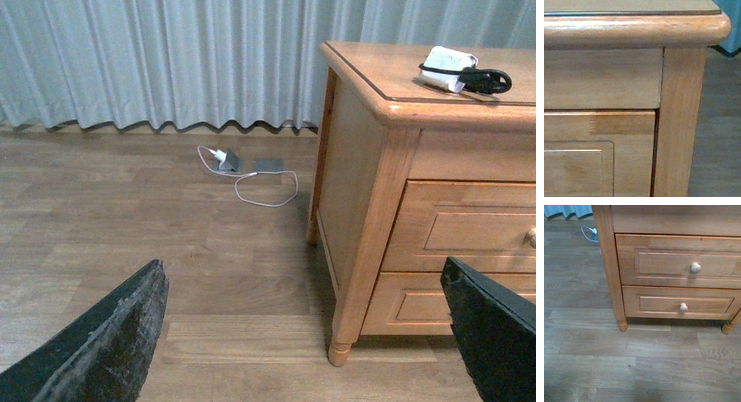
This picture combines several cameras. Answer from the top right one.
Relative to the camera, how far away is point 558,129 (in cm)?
39.6

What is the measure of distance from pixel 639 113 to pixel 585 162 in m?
0.078

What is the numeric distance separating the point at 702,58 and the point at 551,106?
0.145 metres

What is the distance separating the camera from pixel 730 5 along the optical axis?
1.819 metres

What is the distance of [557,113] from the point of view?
38.9 centimetres

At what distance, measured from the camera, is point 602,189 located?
0.436 m

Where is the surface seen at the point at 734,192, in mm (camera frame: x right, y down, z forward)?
(219, 227, 1000)

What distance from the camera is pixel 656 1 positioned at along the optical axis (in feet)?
1.256

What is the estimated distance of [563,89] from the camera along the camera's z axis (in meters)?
0.374

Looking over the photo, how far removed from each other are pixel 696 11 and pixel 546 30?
0.128 m

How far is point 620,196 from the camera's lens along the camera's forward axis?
0.443 metres

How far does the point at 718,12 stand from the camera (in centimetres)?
36.2

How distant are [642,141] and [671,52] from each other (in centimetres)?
9.8

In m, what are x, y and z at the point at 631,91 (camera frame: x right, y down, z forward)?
(-0.011, -0.006, 0.384)

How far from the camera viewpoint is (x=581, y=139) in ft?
1.325

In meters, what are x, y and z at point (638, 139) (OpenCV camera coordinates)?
(-0.004, 0.042, 0.413)

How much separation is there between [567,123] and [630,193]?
0.365ft
